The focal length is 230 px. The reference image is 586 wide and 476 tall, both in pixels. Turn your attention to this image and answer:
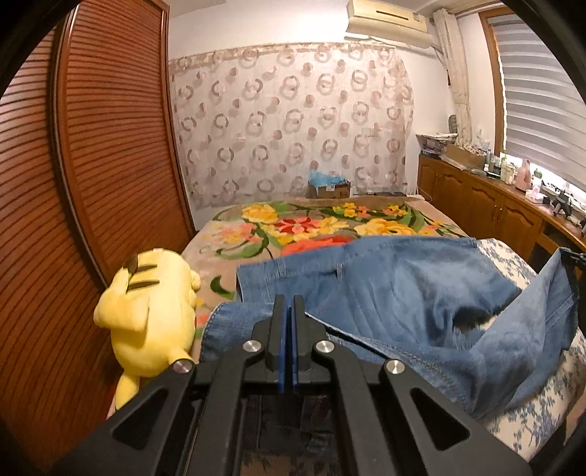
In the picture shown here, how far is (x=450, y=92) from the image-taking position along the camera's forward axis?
5.030 feet

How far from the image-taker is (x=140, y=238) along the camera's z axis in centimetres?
71.8

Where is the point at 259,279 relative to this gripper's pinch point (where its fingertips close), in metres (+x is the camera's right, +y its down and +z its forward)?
(-0.049, 0.024, 0.226)

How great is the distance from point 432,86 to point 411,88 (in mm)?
300

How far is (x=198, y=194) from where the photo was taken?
2.034 m

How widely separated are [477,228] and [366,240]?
1568 mm

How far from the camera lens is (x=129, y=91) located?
21.73 inches

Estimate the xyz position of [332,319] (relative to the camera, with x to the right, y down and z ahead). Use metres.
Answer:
(0.054, 0.099, 0.279)

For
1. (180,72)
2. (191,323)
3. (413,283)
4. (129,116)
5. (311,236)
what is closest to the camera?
(413,283)

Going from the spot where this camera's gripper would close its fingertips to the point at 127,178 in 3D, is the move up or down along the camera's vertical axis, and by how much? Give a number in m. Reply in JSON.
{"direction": "up", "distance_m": 0.271}

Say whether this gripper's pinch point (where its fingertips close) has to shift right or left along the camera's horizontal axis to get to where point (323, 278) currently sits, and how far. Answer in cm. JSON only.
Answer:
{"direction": "right", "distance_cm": 5.3}

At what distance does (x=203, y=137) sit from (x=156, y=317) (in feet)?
5.991

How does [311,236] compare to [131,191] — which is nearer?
[131,191]

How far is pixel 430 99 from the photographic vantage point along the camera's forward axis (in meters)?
1.625

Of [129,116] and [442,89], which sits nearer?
[129,116]

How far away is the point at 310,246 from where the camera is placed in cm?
99.0

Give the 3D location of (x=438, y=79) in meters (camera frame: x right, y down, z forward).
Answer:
(1.547, -1.714, 1.486)

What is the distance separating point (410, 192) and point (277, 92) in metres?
1.666

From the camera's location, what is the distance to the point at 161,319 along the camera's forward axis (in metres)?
0.419

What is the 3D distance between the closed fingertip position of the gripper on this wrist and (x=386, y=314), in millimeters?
197

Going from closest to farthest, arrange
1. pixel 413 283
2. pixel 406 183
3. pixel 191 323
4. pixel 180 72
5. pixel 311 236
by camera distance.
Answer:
pixel 413 283
pixel 191 323
pixel 311 236
pixel 180 72
pixel 406 183

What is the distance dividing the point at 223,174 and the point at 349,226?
1.358 meters

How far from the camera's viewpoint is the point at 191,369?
0.062m

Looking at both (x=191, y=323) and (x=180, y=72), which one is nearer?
(x=191, y=323)

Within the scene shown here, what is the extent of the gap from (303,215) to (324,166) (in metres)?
0.926

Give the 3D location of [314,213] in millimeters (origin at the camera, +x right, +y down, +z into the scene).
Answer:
(135, -174, 1294)

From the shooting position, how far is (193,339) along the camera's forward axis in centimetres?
51.8
